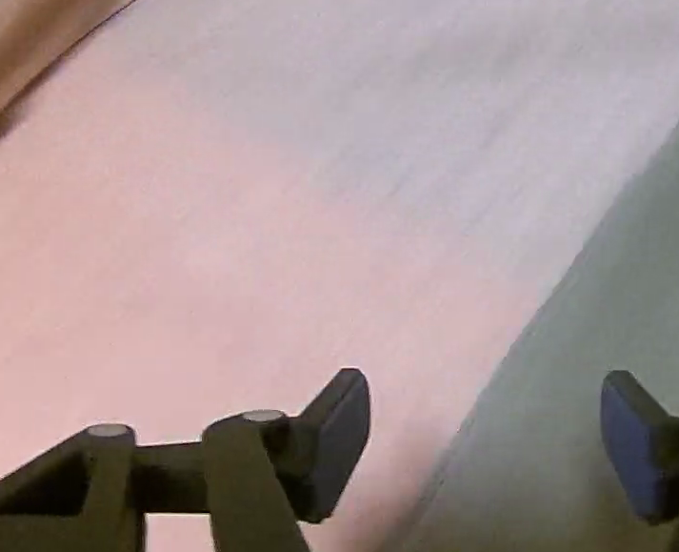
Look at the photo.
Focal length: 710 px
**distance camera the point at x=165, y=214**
I'd say 30.4 centimeters.

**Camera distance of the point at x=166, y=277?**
The point at x=166, y=277 sits about 29.2 centimeters away.

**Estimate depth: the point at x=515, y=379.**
About 23.8 centimeters from the camera.

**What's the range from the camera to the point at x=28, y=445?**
That's 27.8 centimeters.

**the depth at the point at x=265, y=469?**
I'd estimate 9.6 centimeters.

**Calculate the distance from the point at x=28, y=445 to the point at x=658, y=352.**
It comes to 25.2 centimeters.

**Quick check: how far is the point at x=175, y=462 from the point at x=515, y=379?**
Close to 16.1 centimeters.

